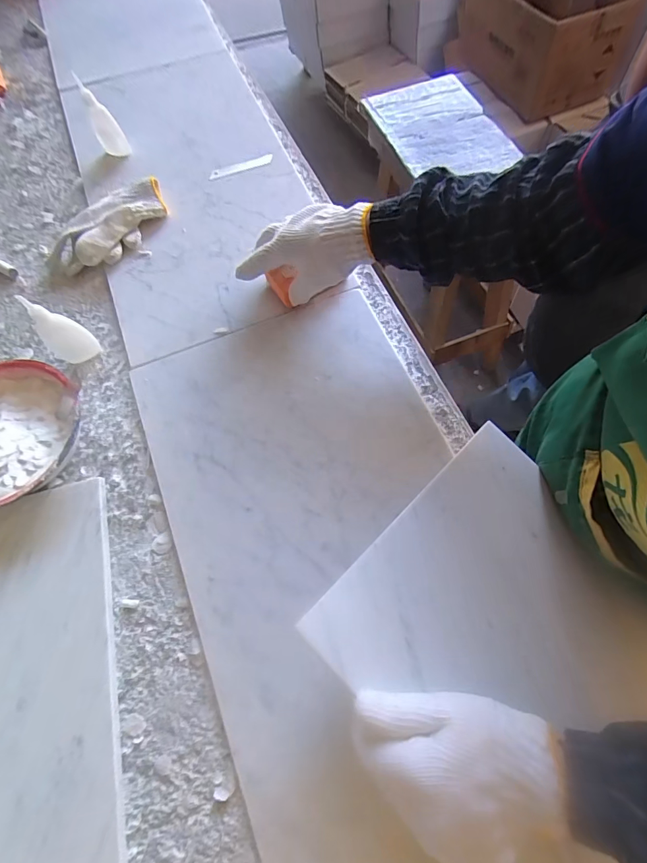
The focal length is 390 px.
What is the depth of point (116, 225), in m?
0.516
